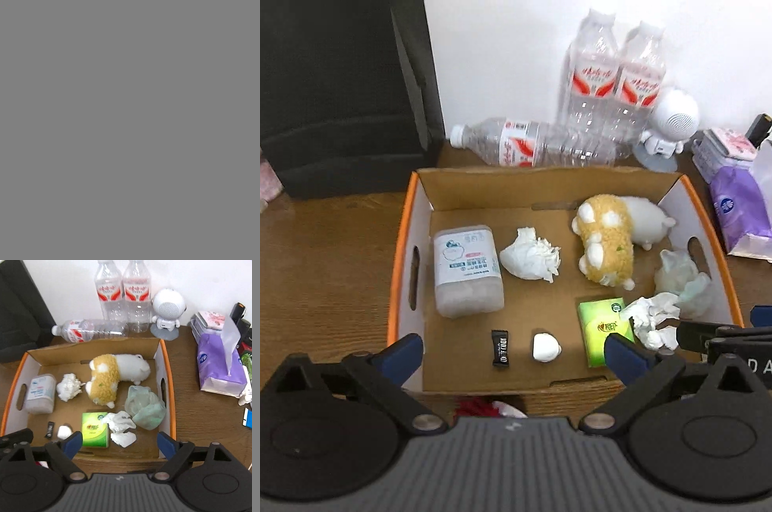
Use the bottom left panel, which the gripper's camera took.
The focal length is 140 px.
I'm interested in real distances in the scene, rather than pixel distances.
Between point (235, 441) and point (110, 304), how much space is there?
43.0 centimetres

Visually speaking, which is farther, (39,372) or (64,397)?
(39,372)

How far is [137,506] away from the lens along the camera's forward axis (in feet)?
0.117

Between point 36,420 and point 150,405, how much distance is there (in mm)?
259

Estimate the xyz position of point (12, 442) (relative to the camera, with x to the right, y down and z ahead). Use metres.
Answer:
(-0.112, 0.053, 0.101)

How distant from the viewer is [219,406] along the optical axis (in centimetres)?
27.3

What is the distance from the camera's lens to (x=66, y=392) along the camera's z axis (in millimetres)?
273

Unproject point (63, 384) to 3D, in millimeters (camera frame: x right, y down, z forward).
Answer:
(-134, -6, 286)

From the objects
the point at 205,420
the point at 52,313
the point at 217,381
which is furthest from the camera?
the point at 52,313

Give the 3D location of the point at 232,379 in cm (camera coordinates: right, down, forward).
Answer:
(20.3, -1.7, 22.0)

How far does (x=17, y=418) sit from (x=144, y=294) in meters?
0.398

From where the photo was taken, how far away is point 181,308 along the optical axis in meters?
0.287

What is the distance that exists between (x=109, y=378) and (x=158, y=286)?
0.270 m

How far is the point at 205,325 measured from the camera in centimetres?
29.9

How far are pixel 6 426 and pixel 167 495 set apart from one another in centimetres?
32.1

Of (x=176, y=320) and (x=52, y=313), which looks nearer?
(x=176, y=320)

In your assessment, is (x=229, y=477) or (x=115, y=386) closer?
(x=229, y=477)

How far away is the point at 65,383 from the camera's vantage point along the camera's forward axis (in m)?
0.285

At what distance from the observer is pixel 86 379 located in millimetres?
322

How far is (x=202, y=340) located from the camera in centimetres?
29.8

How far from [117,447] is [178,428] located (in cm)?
12.4

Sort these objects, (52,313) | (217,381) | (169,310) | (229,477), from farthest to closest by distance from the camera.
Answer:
1. (52,313)
2. (169,310)
3. (217,381)
4. (229,477)

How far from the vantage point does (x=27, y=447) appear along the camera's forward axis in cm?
6.8
